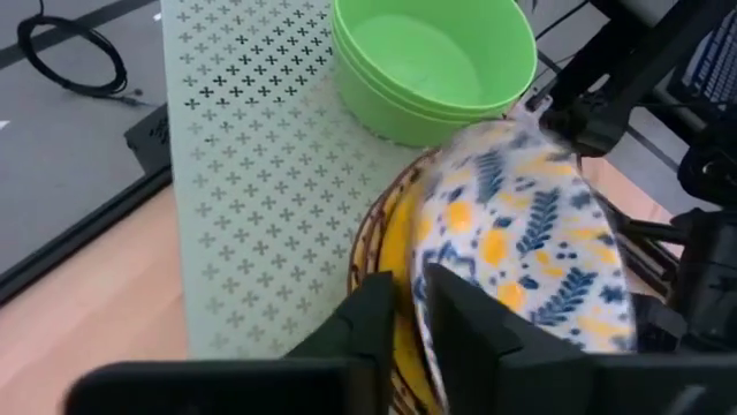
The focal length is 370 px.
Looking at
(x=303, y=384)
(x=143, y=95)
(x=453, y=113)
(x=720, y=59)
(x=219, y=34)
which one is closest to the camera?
(x=303, y=384)

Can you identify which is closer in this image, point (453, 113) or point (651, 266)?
point (453, 113)

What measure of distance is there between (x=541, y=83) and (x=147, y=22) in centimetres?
123.6

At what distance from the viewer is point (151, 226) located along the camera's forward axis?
1.470ft

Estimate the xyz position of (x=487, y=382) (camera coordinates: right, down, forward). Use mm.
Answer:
(20, 29, 63)

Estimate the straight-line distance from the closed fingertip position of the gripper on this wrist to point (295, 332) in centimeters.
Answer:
9.2

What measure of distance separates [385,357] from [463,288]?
2.6 centimetres

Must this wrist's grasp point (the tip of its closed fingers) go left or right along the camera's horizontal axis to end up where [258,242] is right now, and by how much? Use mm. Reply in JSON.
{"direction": "left", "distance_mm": 67}

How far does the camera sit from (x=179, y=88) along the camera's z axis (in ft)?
0.68

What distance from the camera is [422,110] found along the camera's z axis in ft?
0.60

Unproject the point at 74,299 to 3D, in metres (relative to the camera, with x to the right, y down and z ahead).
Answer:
(-0.320, 0.095, 0.396)

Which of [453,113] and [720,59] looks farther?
[720,59]

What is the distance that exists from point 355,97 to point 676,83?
2.839ft

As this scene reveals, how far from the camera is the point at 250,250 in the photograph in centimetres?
18.6

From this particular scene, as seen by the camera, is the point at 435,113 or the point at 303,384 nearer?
the point at 303,384

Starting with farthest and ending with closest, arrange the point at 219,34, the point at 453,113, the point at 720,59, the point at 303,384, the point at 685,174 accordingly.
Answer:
the point at 720,59 > the point at 685,174 > the point at 219,34 > the point at 453,113 > the point at 303,384

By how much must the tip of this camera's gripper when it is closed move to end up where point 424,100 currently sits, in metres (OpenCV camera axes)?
(0.015, -0.071, 0.067)

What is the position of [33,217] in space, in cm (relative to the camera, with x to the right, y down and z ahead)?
(-82.4, 1.5, 89.9)

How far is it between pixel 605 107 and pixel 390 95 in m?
0.44

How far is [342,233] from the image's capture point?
204mm

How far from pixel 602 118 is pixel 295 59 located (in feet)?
1.45

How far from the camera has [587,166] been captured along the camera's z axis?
0.71 meters

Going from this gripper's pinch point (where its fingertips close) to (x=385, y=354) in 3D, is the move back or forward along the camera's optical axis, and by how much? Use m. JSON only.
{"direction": "back", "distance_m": 0.039}

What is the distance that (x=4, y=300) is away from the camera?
383mm

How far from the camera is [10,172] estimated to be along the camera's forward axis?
92.5cm

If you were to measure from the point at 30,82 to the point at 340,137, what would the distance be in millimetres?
1255

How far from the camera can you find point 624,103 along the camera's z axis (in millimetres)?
481
